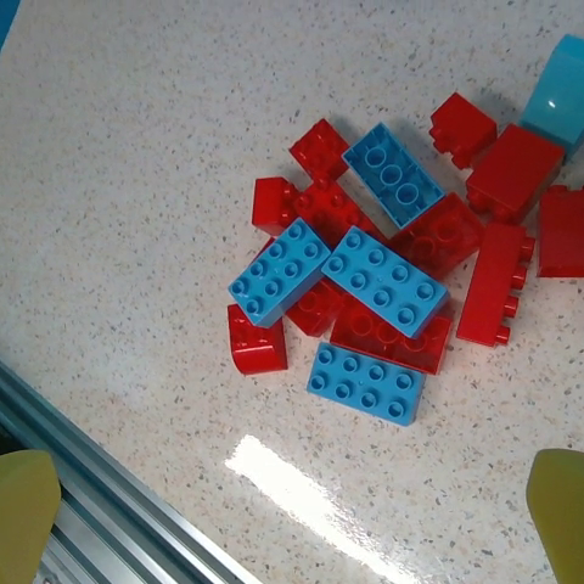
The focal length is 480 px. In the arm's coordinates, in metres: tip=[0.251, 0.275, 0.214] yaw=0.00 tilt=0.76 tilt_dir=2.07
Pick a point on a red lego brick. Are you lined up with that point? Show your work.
Red lego brick: at (507, 248)
Going straight down, the gripper lands at: (437, 417)
Error right in the image ≈ 0.045 m
Error up in the image ≈ 0.086 m
Image right, in the arm's axes = (cos(yaw), sin(yaw)) = (cos(0.00), sin(0.00)) = (1.000, 0.000)
Image up, in the arm's axes = (-sin(yaw), cos(yaw)) = (0.000, 1.000)
Move = error right · image right + error up · image up = 0.045 · (1.000, 0.000) + 0.086 · (0.000, 1.000) = (0.045, 0.086) m
Goal = tip + move = (0.251, 0.275) + (0.045, 0.086) = (0.296, 0.361) m
Length of the move = √(0.045² + 0.086²) = 0.097 m
Lined up (within 0.02 m)? 0.097 ≥ 0.02, so no
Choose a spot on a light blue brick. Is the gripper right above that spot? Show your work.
Light blue brick: at (394, 177)
Going straight down, the gripper lands at: (437, 417)
Error right in the image ≈ -0.012 m
Error up in the image ≈ 0.142 m
Image right, in the arm's axes = (cos(yaw), sin(yaw)) = (cos(0.00), sin(0.00)) = (1.000, 0.000)
Image up, in the arm's axes = (-sin(yaw), cos(yaw)) = (0.000, 1.000)
Move = error right · image right + error up · image up = -0.012 · (1.000, 0.000) + 0.142 · (0.000, 1.000) = (-0.012, 0.142) m
Goal = tip + move = (0.251, 0.275) + (-0.012, 0.142) = (0.239, 0.417) m
Length of the move = √((-0.012)² + 0.142²) = 0.143 m
Lined up (within 0.02 m)? 0.143 ≥ 0.02, so no
